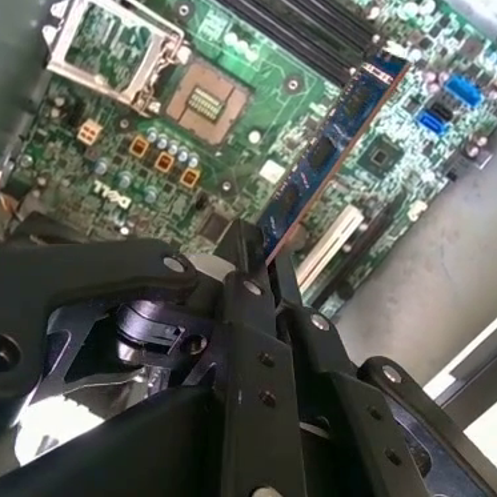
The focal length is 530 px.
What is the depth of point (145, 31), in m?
0.301
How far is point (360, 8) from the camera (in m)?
0.292
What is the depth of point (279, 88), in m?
0.315
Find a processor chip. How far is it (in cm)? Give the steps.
Pixel: (208, 101)
Endpoints: (178, 84), (235, 120)
Size in the image = √((235 - 178)² + (120 - 84)²) = 67 px
Physical size ≈ 3.9 cm
Distance = focal length × physical size / size in the image = 530 × 3.9 / 67 = 30.9 cm
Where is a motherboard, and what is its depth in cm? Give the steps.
Pixel: (201, 72)
Endpoints: (47, 36), (465, 171)
Size in the image = √((465 - 47)² + (171 - 36)²) = 439 px
Physical size ≈ 25.7 cm
Distance = focal length × physical size / size in the image = 530 × 25.7 / 439 = 31.0 cm
